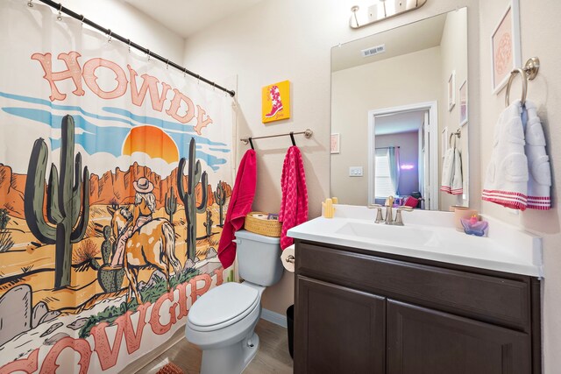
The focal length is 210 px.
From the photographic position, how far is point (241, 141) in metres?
1.88

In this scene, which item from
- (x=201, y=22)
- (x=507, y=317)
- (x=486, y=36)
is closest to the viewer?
(x=507, y=317)

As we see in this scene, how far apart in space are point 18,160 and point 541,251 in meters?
1.96

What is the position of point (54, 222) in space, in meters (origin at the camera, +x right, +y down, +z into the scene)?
(-1.05, 0.16, 0.97)

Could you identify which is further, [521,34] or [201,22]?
[201,22]

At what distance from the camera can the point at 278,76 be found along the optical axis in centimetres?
169

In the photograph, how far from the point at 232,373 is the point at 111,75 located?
5.99 feet

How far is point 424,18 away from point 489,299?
4.80 feet

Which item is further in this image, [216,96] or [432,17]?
[216,96]

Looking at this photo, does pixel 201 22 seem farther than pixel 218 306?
Yes

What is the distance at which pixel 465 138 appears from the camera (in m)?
1.13

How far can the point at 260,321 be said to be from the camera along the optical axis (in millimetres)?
1745

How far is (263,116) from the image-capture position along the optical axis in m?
1.75

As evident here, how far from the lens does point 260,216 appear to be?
1.65 meters

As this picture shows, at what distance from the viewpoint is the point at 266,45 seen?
1.74 m

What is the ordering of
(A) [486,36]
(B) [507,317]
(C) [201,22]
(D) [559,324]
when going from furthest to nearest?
1. (C) [201,22]
2. (A) [486,36]
3. (B) [507,317]
4. (D) [559,324]

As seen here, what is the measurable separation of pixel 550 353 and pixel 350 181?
40.2 inches

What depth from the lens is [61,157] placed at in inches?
39.0

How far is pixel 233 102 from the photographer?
1.90 meters

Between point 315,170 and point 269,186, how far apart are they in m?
0.43

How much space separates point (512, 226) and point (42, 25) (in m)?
2.16

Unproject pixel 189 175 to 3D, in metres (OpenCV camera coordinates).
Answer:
(-0.67, -0.08, 1.54)

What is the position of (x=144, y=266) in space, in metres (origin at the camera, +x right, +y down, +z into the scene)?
(-0.84, 0.49, 1.29)
